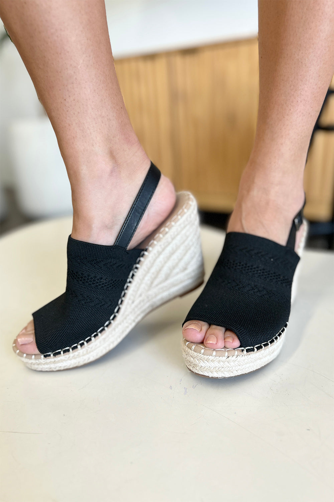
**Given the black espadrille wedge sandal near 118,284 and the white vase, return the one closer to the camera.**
It looks like the black espadrille wedge sandal is nearer.

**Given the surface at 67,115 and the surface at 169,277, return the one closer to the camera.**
It looks like the surface at 67,115 is nearer.

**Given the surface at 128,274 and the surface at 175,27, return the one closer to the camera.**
It looks like the surface at 128,274 is nearer.

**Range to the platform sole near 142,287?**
Its depth is about 50.3 cm.

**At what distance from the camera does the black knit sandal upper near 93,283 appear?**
46.3 cm, roughly.

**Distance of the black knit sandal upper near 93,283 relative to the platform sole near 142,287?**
Roughly 6.0 cm.

